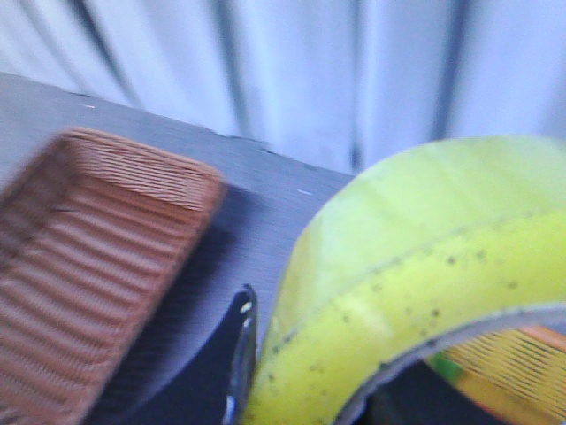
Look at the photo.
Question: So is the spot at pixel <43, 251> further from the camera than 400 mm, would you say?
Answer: yes

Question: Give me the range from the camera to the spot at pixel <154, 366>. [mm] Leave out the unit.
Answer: 416

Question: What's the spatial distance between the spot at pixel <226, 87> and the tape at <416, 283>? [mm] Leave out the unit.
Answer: 505

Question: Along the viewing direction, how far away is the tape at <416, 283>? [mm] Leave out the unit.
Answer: 58

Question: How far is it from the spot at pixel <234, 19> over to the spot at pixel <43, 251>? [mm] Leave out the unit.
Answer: 332

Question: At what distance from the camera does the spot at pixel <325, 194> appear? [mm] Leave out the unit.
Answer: 527

